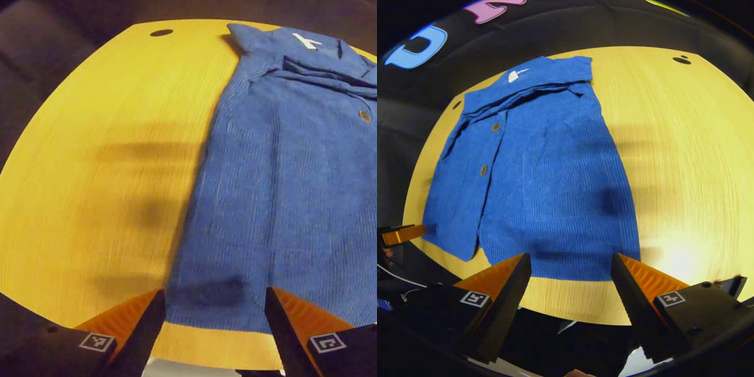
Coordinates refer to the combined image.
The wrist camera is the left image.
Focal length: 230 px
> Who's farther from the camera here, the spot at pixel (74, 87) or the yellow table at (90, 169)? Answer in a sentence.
Between the spot at pixel (74, 87) and the yellow table at (90, 169), the greater distance from the camera belongs to the spot at pixel (74, 87).
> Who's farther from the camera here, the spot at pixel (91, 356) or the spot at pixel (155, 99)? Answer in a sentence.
Between the spot at pixel (91, 356) and the spot at pixel (155, 99), the greater distance from the camera belongs to the spot at pixel (155, 99).
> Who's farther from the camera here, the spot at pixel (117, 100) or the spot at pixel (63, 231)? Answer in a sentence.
Between the spot at pixel (117, 100) and the spot at pixel (63, 231), the greater distance from the camera belongs to the spot at pixel (117, 100).
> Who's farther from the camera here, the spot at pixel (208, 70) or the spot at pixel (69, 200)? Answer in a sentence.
Between the spot at pixel (208, 70) and the spot at pixel (69, 200), the greater distance from the camera belongs to the spot at pixel (208, 70).
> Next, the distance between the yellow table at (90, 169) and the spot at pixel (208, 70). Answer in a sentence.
In the real scene, the yellow table at (90, 169) and the spot at pixel (208, 70) are separated by 8.6 inches, point to point.
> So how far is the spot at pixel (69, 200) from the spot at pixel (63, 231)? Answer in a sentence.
The spot at pixel (69, 200) and the spot at pixel (63, 231) are 1.5 inches apart.
